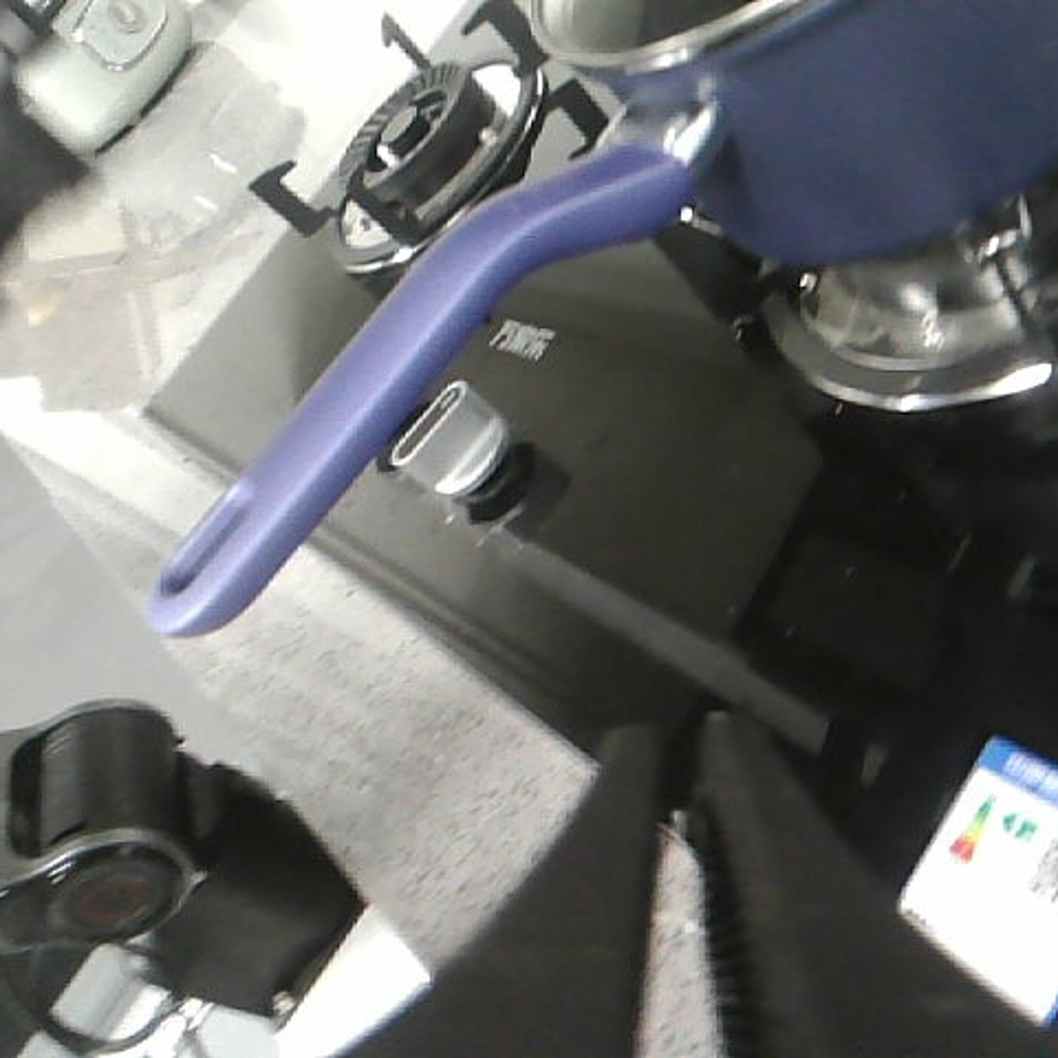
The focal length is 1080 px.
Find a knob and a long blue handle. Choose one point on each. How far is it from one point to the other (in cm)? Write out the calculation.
Knob: pixel (450, 441), depth ≈ 45.3 cm
Long blue handle: pixel (419, 355), depth ≈ 26.1 cm
Offset in the image plane ≈ 3.6 cm
Depth offset = 45.3 - 26.1 = 19.2 cm
Straight-line distance = sqrt(offset in the image plane^2 + depth offset^2) = sqrt(3.6^2 + 19.2^2) = 19.5 cm
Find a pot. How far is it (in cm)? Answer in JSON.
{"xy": [924, 113], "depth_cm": 26.7}
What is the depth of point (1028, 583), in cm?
30.4
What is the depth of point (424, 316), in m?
0.262
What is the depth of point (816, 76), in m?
0.260
